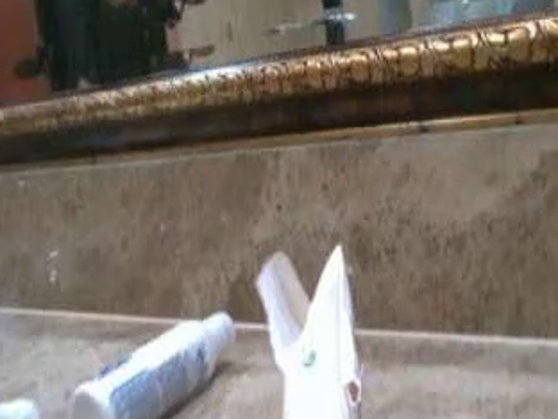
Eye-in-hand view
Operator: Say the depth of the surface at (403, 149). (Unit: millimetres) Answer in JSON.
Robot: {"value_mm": 457}
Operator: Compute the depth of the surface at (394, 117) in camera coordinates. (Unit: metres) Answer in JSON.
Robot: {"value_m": 0.460}
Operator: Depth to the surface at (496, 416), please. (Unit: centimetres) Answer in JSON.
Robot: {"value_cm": 34.2}
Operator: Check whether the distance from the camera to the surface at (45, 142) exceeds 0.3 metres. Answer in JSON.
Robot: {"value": true}
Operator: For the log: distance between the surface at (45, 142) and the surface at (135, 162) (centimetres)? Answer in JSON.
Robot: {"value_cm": 11.9}
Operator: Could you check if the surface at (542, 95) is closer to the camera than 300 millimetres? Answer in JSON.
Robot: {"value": false}
